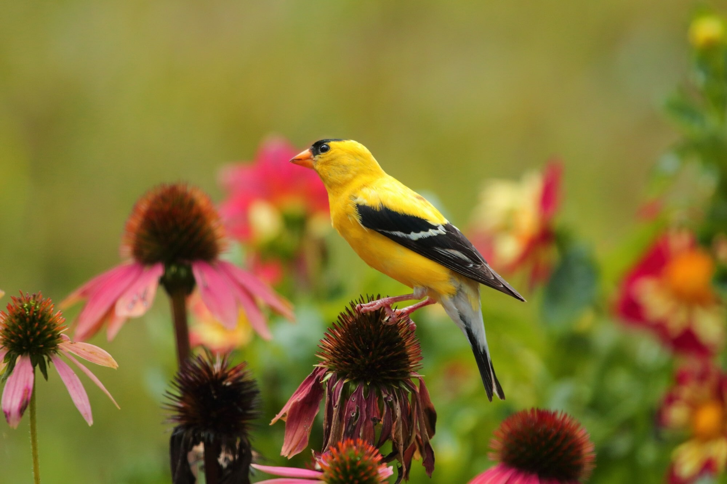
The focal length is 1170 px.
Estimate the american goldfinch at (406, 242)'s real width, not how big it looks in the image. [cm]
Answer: Maybe 4.7 cm.
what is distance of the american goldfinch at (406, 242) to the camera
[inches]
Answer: The depth is 17.1 in.
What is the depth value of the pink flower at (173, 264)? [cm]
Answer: Maybe 47.4 cm.
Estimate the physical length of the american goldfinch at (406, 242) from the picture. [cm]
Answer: 11.9 cm, roughly.
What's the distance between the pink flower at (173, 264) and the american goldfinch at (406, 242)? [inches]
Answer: It's about 4.0 in.
